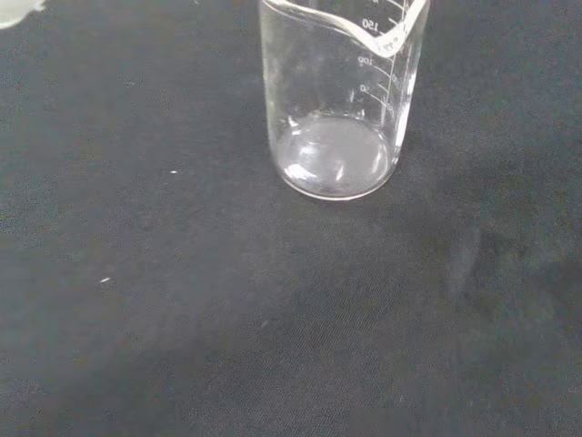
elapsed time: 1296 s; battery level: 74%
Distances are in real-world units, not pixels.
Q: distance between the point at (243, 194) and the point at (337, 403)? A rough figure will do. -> That's roughly 11 cm.
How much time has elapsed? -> 1296 s
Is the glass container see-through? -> Yes, the glass container is see-through.
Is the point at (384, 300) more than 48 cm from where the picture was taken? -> No
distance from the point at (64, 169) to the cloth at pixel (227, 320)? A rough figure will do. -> ~12 cm
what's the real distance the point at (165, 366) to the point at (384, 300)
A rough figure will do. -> It comes to 9 cm.
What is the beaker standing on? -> A dark, cloth-like surface
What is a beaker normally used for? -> Holding and measuring liquids
